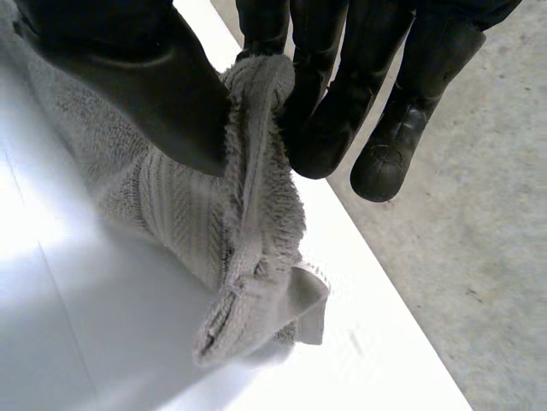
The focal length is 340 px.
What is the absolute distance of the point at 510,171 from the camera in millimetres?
519

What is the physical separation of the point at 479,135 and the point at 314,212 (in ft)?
0.966

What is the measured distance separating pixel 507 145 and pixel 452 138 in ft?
0.256

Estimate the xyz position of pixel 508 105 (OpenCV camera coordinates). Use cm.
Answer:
(36.9, -15.0, 51.6)

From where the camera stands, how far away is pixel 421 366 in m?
0.511

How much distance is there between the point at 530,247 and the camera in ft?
1.678

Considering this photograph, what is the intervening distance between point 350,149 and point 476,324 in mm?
369

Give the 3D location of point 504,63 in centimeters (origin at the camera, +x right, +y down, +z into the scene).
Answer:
(36.2, -21.5, 51.6)

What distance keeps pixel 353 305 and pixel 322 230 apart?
0.117 meters

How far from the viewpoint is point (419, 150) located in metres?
0.586

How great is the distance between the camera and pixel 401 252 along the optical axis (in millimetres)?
610

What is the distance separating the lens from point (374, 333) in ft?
1.524

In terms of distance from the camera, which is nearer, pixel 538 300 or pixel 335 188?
pixel 538 300

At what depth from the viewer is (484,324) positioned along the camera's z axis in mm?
548

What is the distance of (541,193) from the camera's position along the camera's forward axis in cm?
50.2

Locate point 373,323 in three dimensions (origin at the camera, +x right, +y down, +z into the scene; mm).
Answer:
(147, 171, 478)

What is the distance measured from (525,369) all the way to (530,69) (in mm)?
460

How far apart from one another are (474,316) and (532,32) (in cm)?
44.9

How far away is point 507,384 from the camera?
0.535 metres

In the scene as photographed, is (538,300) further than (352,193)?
No
